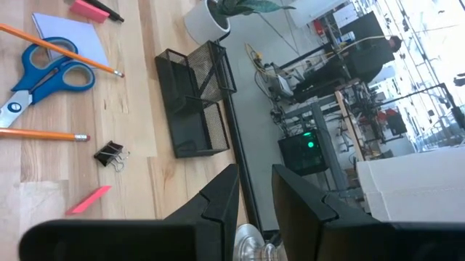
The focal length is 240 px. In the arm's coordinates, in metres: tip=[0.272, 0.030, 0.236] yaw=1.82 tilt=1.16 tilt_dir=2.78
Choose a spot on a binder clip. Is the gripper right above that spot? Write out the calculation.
Binder clip: pixel (110, 153)
Going straight down, the gripper lands at: (46, 217)
Gap right in the picture ≈ 0.044 m
Gap up in the picture ≈ 0.088 m
Picture right, in the arm's axes = (cos(yaw), sin(yaw)) = (cos(1.82), sin(1.82)) = (-0.247, 0.969)
Picture up, in the arm's axes = (-sin(yaw), cos(yaw)) = (-0.969, -0.247)
Move = gap right × picture right + gap up × picture up = 0.044 × (-0.247, 0.969) + 0.088 × (-0.969, -0.247) = (-0.096, 0.021) m
New position = tip + move = (0.272, 0.030) + (-0.096, 0.021) = (0.176, 0.051) m
Distance to move = √((-0.096)² + 0.021²) = 0.098 m
Lined up (within 0.02 m)? 0.098 ≥ 0.02, so no
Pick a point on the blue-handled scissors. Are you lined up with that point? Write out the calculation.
Blue-handled scissors: pixel (31, 91)
Going straight down, the gripper lands at: (46, 217)
Gap right in the picture ≈ -0.059 m
Gap up in the picture ≈ 0.130 m
Picture right, in the arm's axes = (cos(yaw), sin(yaw)) = (cos(1.82), sin(1.82)) = (-0.247, 0.969)
Picture up, in the arm's axes = (-sin(yaw), cos(yaw)) = (-0.969, -0.247)
Move = gap right × picture right + gap up × picture up = -0.059 × (-0.247, 0.969) + 0.130 × (-0.969, -0.247) = (-0.111, -0.089) m
New position = tip + move = (0.272, 0.030) + (-0.111, -0.089) = (0.161, -0.059) m
Distance to move = √((-0.111)² + (-0.089)²) = 0.142 m
Lined up (within 0.02 m)? 0.142 ≥ 0.02, so no
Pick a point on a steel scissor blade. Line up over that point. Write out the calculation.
Steel scissor blade: pixel (19, 101)
Going straight down, the gripper lands at: (46, 217)
Gap right in the picture ≈ -0.064 m
Gap up in the picture ≈ 0.113 m
Picture right, in the arm's axes = (cos(yaw), sin(yaw)) = (cos(1.82), sin(1.82)) = (-0.247, 0.969)
Picture up, in the arm's axes = (-sin(yaw), cos(yaw)) = (-0.969, -0.247)
Move = gap right × picture right + gap up × picture up = -0.064 × (-0.247, 0.969) + 0.113 × (-0.969, -0.247) = (-0.094, -0.090) m
New position = tip + move = (0.272, 0.030) + (-0.094, -0.090) = (0.178, -0.060) m
Distance to move = √((-0.094)² + (-0.090)²) = 0.130 m
Lined up before moving (within 0.02 m)? 0.130 ≥ 0.02, so no
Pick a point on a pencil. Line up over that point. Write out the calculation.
Pencil: pixel (39, 40)
Going straight down, the gripper lands at: (46, 217)
Gap right in the picture ≈ -0.075 m
Gap up in the picture ≈ 0.188 m
Picture right, in the arm's axes = (cos(yaw), sin(yaw)) = (cos(1.82), sin(1.82)) = (-0.247, 0.969)
Picture up, in the arm's axes = (-sin(yaw), cos(yaw)) = (-0.969, -0.247)
Move = gap right × picture right + gap up × picture up = -0.075 × (-0.247, 0.969) + 0.188 × (-0.969, -0.247) = (-0.164, -0.119) m
New position = tip + move = (0.272, 0.030) + (-0.164, -0.119) = (0.108, -0.089) m
Distance to move = √((-0.164)² + (-0.119)²) = 0.203 m
Lined up before moving (within 0.02 m)? 0.203 ≥ 0.02, so no
